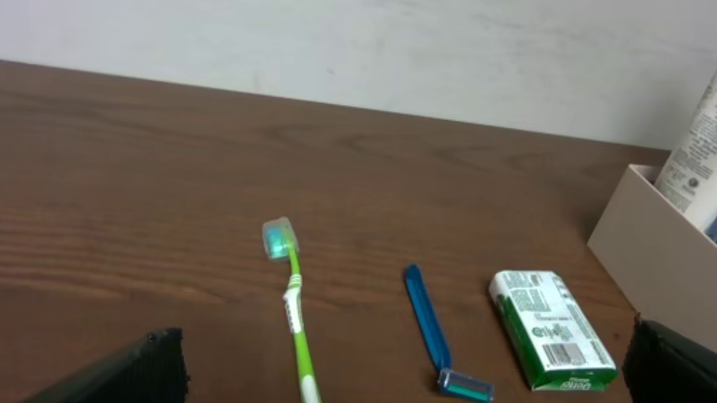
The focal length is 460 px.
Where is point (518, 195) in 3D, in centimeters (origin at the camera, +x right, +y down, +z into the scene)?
(17.3, -0.6, 48.9)

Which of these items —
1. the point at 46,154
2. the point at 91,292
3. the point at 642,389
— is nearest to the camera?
the point at 642,389

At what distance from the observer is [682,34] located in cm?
56.7

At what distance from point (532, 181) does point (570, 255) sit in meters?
0.129

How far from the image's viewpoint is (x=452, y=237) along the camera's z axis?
0.410 meters

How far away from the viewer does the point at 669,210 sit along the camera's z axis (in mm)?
334

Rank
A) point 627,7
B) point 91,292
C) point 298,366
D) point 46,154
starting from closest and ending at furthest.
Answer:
point 298,366 < point 91,292 < point 46,154 < point 627,7

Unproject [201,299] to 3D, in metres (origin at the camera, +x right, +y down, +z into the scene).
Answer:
(-0.101, 0.064, 0.313)

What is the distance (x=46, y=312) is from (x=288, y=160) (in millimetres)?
244

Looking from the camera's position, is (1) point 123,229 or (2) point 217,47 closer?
(1) point 123,229

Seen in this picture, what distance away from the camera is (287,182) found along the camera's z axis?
1.447 ft

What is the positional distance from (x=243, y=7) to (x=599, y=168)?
1.589 feet

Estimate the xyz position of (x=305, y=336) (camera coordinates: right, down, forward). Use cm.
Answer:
(-3.2, 8.4, 29.5)

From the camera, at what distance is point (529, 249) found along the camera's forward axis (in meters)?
0.412

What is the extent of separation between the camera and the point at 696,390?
7.0 centimetres

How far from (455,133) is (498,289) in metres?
0.306

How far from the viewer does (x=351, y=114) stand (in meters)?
0.588

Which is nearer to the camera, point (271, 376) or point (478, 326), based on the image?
point (271, 376)

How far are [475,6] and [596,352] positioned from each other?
0.416 metres

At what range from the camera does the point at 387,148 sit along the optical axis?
530mm

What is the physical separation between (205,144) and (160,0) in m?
0.187

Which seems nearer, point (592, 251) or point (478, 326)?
point (478, 326)

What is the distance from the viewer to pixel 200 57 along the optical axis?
565 mm
